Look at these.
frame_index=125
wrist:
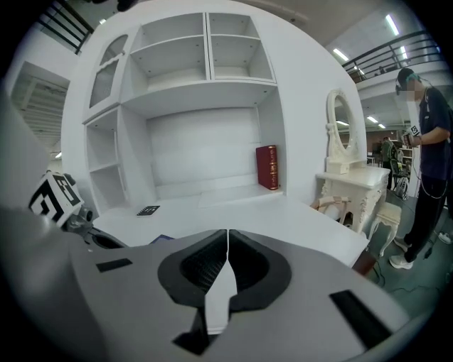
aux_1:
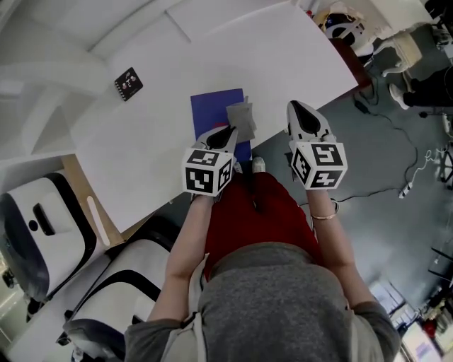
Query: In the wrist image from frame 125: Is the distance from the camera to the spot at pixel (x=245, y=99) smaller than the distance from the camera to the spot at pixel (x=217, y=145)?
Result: Yes
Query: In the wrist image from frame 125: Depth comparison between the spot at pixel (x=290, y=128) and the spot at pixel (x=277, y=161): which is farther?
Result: spot at pixel (x=290, y=128)
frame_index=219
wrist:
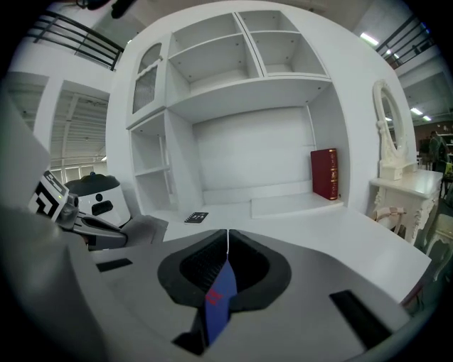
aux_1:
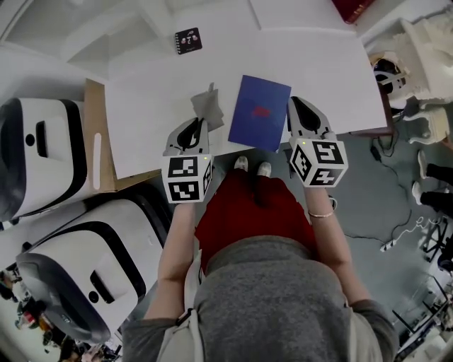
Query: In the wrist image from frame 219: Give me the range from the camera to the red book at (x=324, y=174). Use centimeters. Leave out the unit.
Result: 39.0
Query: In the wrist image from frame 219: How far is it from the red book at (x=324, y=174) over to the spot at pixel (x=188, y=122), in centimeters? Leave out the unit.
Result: 75.6
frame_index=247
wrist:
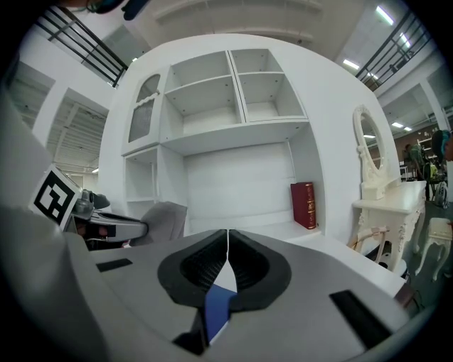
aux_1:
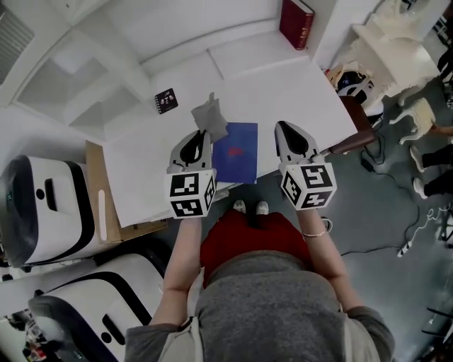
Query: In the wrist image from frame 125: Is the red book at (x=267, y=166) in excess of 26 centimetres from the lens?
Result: Yes
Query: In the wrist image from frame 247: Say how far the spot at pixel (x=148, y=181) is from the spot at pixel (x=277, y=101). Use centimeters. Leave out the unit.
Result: 103.5
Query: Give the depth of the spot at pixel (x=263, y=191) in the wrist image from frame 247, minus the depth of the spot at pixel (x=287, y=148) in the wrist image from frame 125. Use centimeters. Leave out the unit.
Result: 21.8
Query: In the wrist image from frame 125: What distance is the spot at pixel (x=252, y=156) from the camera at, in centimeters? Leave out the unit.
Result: 66.6
